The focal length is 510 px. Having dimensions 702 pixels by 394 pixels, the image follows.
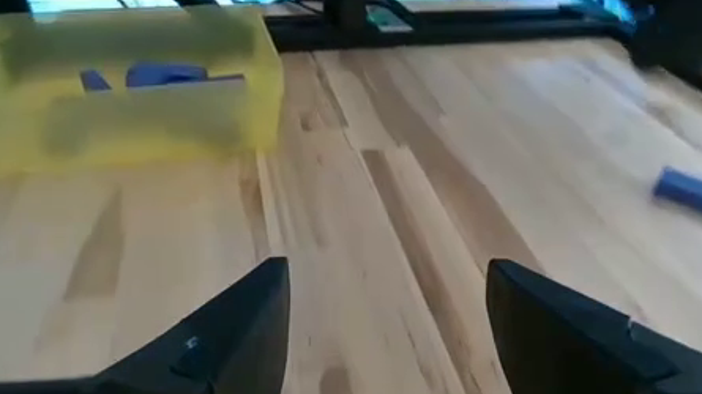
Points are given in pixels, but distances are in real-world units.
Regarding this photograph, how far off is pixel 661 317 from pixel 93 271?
35.0 centimetres

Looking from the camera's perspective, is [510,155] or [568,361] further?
[510,155]

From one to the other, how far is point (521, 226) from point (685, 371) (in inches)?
12.65

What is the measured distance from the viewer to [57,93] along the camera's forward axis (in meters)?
0.500

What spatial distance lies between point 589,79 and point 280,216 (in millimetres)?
413

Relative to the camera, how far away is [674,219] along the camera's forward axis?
1.262 ft

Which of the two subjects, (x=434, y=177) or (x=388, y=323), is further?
(x=434, y=177)

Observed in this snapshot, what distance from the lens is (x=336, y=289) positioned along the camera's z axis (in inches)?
12.45

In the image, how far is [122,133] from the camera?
0.399m

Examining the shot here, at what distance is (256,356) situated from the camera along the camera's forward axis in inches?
3.04

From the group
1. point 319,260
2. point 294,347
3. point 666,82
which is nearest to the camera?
point 294,347

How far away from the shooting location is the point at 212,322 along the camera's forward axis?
7.5cm

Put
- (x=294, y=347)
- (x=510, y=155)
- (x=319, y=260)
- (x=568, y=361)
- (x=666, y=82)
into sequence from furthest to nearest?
(x=666, y=82)
(x=510, y=155)
(x=319, y=260)
(x=294, y=347)
(x=568, y=361)

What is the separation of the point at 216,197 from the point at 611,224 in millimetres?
293

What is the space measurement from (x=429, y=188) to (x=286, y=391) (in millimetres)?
201

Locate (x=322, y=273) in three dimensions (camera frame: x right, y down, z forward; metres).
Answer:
(-0.018, 0.049, 0.327)

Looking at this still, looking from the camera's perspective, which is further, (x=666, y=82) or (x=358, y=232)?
(x=666, y=82)

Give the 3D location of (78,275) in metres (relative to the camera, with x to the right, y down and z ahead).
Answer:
(-0.168, 0.048, 0.316)

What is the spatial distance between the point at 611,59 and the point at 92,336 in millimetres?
636

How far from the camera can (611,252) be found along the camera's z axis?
1.158 feet

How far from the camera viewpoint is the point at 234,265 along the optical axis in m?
0.329

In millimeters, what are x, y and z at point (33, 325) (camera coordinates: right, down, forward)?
(-177, 72, 285)

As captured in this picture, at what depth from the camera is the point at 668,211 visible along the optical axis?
39.2 cm
